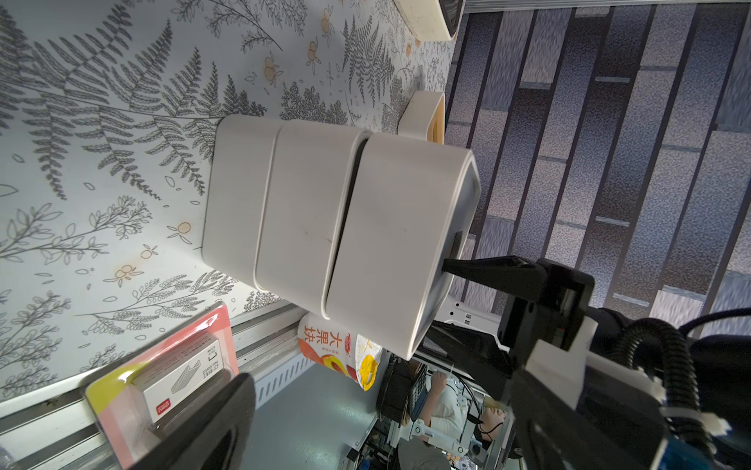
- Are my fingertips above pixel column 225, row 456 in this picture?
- Yes.
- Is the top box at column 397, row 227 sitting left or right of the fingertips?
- I'm going with right.
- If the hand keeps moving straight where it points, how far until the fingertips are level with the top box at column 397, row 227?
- 70 mm.
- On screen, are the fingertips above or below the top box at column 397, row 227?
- In the image, the fingertips are below the top box at column 397, row 227.
